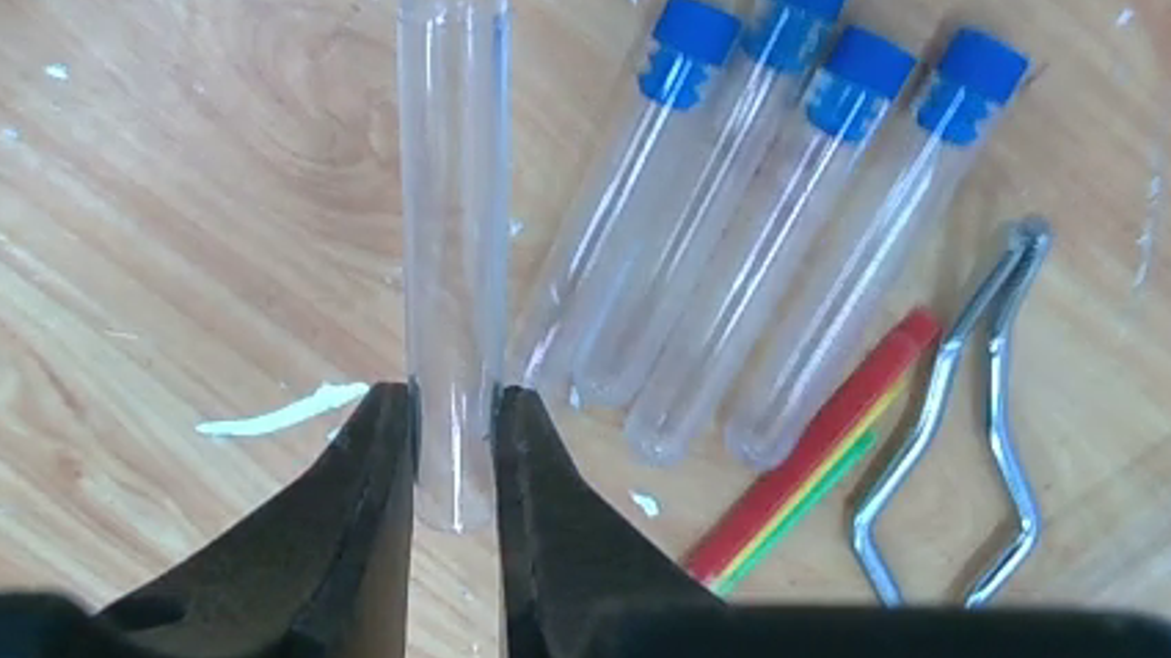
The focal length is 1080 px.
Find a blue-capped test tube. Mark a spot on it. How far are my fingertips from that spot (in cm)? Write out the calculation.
Where the fingertips would meet: pixel (457, 418), depth ≈ 14.9 cm
Blue-capped test tube: pixel (927, 158), depth ≈ 18.5 cm
Forward = object depth - fingertip depth = 18.5 - 14.9 = 3.6 cm
Right of the fingertips ≈ 7.9 cm
Down from the fingertips ≈ -4.0 cm
Distance = sqrt(forward^2 + right^2 + down^2) = sqrt(3.6^2 + 7.9^2 + (-4.0)^2) = 9.6 cm
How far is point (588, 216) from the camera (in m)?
0.190
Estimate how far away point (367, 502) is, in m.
0.101
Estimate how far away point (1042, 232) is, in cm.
18.7
